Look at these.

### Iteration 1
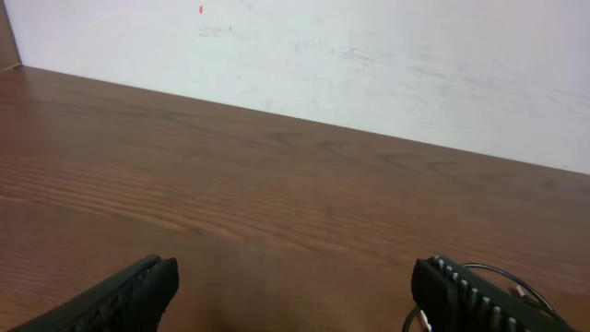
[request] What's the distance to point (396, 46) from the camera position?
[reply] approximately 53.7 centimetres
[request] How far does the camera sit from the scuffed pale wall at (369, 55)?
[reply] approximately 54.7 centimetres
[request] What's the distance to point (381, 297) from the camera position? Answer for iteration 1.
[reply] approximately 29.1 centimetres
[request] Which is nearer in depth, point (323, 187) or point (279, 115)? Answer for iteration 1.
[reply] point (323, 187)

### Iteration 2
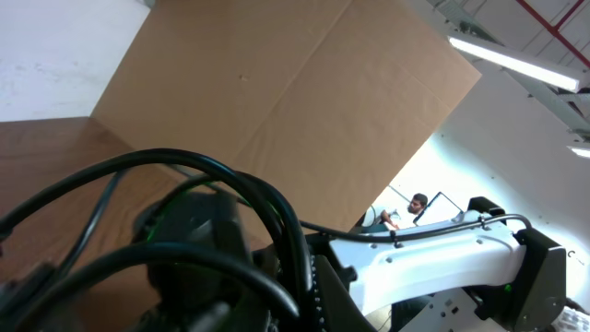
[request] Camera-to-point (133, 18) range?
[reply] approximately 75.0 centimetres
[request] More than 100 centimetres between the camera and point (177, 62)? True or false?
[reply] false
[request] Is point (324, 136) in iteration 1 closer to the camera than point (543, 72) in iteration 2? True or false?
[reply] true
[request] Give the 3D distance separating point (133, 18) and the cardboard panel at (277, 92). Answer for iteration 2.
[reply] approximately 40.5 centimetres
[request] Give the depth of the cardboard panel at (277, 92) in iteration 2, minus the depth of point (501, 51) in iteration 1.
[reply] 29.3 centimetres
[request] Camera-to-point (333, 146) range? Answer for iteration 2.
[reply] approximately 86.2 centimetres
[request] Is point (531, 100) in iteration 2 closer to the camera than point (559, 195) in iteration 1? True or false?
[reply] false
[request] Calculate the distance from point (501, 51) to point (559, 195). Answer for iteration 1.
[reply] approximately 28.5 centimetres
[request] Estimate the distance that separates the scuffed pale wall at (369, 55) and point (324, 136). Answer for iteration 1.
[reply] approximately 16.7 centimetres
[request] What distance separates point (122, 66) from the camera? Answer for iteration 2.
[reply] approximately 82.0 centimetres
